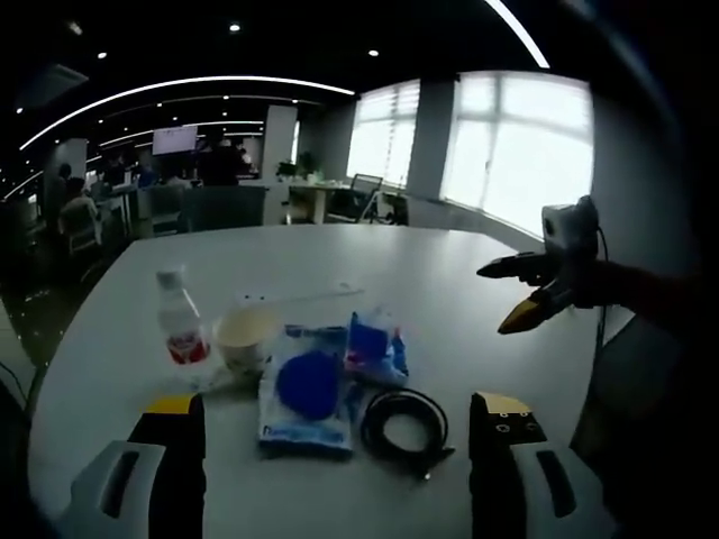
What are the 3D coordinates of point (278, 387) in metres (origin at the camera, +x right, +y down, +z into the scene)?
(-0.094, 0.134, 0.284)

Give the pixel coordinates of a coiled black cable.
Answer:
(402, 421)

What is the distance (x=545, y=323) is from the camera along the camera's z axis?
516mm

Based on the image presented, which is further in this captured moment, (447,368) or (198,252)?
(198,252)

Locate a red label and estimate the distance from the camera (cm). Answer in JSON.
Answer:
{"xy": [191, 350], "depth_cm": 22.2}

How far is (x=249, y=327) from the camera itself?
0.298 m

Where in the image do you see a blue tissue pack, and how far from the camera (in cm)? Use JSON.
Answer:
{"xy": [374, 343], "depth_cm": 34.8}

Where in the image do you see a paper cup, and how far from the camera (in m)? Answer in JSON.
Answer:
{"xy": [246, 337], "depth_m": 0.280}

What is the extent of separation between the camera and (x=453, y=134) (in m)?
2.293

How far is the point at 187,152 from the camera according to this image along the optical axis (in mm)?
2229

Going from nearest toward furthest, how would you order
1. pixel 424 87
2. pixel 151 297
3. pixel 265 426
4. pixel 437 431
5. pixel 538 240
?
1. pixel 265 426
2. pixel 437 431
3. pixel 151 297
4. pixel 538 240
5. pixel 424 87

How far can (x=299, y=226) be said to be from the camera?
39.69 inches

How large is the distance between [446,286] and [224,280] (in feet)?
1.959

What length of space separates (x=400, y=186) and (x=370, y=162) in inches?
37.09

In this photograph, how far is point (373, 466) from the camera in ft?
0.704

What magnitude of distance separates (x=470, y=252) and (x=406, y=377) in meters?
0.876

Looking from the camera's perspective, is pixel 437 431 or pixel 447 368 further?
pixel 447 368

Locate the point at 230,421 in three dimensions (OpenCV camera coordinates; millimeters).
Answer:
(-149, 171, 239)

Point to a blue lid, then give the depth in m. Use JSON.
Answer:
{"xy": [303, 387], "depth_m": 0.294}

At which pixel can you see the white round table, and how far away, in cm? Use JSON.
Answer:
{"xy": [460, 254], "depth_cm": 93.8}

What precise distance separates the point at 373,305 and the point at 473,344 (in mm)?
229

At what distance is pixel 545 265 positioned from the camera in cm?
24.2

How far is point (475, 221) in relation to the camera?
2.265 meters
